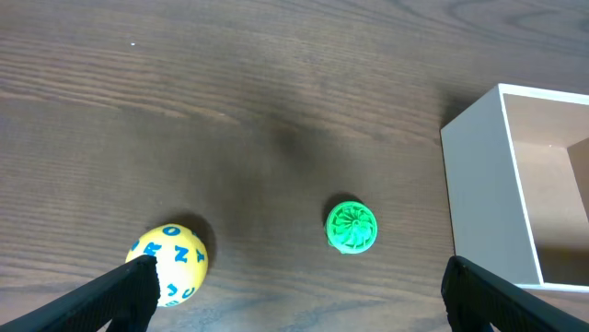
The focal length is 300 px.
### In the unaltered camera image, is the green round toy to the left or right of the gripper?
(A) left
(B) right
(B)

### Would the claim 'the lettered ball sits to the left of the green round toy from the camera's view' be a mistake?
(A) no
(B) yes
(A)

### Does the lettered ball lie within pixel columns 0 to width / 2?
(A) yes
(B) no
(A)

